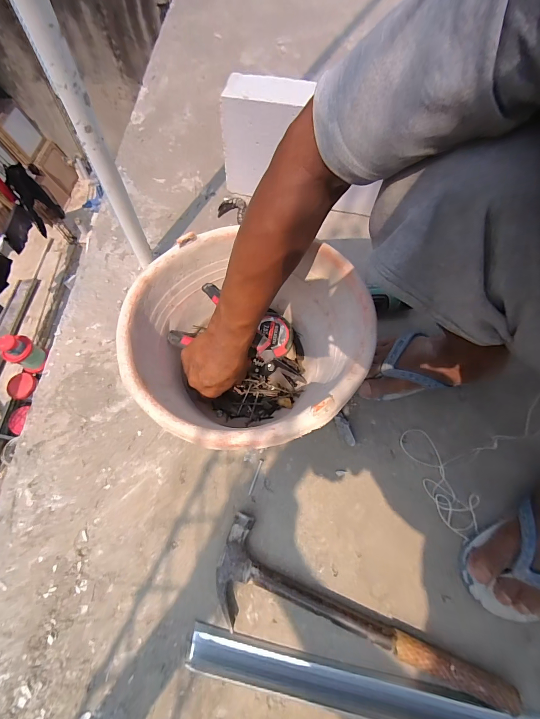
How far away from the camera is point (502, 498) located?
0.492 metres

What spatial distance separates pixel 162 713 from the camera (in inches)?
14.83

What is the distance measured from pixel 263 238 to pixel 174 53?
109.4cm

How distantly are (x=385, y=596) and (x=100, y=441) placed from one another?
17.17 inches

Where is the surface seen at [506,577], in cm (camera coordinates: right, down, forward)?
(27.8, 25.8, 43.4)

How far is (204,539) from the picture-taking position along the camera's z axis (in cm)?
43.6

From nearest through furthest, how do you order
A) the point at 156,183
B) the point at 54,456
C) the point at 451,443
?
the point at 54,456, the point at 451,443, the point at 156,183

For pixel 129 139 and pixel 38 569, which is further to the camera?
pixel 129 139

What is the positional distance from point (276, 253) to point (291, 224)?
3.2 centimetres

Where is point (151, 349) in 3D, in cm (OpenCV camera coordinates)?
(-15.2, -1.5, 38.2)

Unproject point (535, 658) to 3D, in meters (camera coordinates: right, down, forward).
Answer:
(0.303, 0.345, 0.433)

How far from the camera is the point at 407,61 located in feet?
0.550

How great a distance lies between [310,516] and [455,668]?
201 mm

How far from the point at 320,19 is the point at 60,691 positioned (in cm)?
168.6

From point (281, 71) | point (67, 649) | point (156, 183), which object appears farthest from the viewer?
point (281, 71)

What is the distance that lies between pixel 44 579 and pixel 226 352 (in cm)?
38.3

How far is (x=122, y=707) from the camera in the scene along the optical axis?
0.373 meters

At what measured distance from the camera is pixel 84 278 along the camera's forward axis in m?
0.583

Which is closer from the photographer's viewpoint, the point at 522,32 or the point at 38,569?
the point at 522,32

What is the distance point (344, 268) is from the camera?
0.382 metres

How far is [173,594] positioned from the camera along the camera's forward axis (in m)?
0.415

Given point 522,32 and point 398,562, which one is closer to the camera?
point 522,32

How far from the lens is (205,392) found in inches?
16.06
